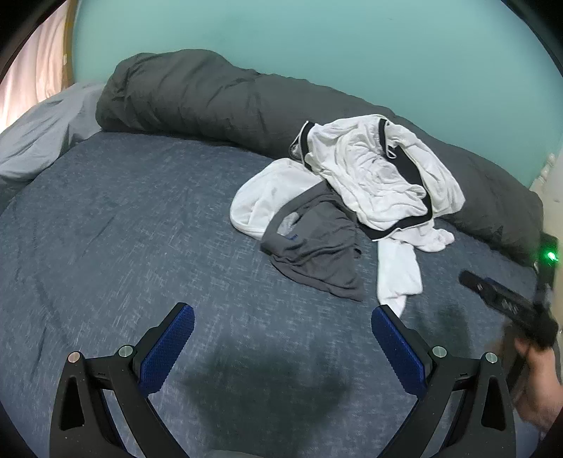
<question>check: width of the grey shirt at column 316, row 250 < 0.44 m?</question>
<answer>yep</answer>
<question>How much distance separates the camera from the white sleeve at column 397, row 278?</question>
<answer>~0.328 m</answer>
<question>Camera-wise, the rolled dark grey duvet at column 197, row 95 or the blue bed at column 123, row 218, which is closer?</question>
<answer>the blue bed</answer>
<question>Along the viewing direction, how far away is the grey shirt at column 316, row 250?</question>
<answer>~0.317 m</answer>
